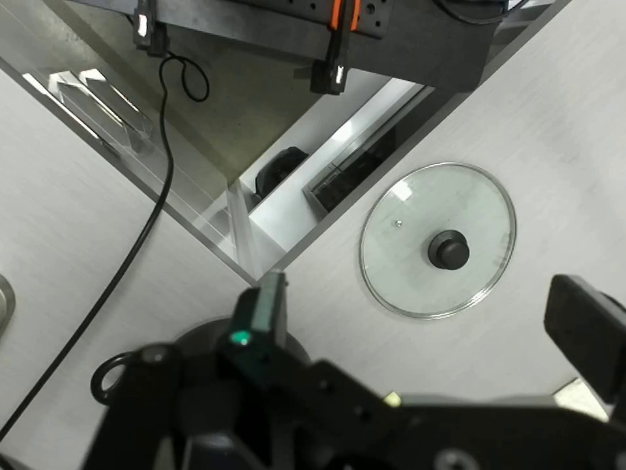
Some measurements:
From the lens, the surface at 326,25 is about 558 millimeters away.
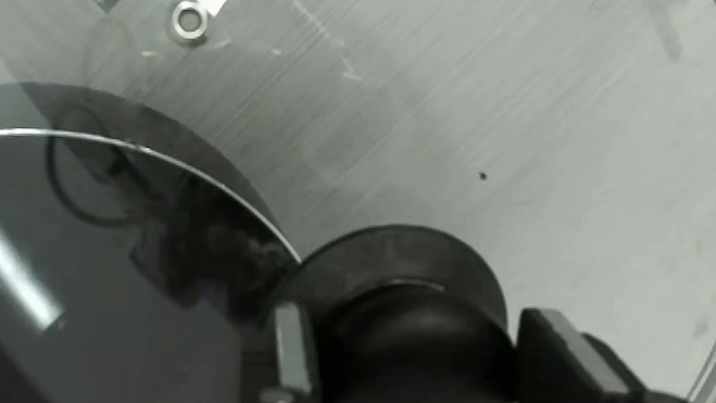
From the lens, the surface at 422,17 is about 415 millimeters away.
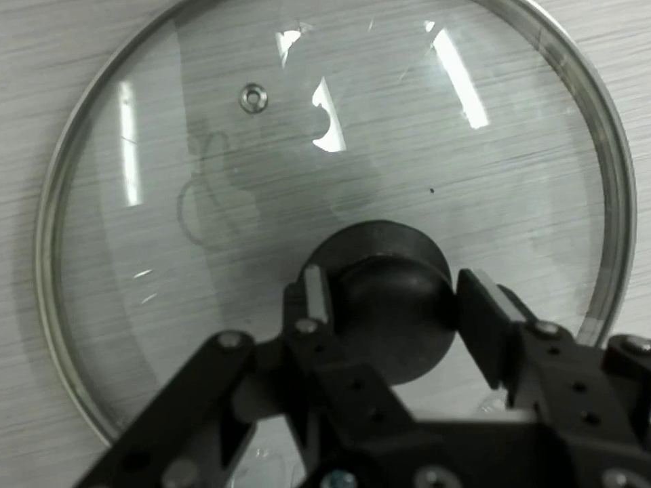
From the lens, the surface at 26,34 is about 185 millimeters away.
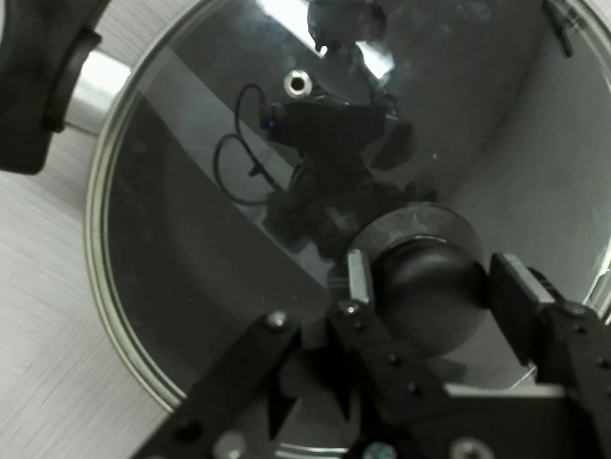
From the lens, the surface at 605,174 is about 210 millimeters away.
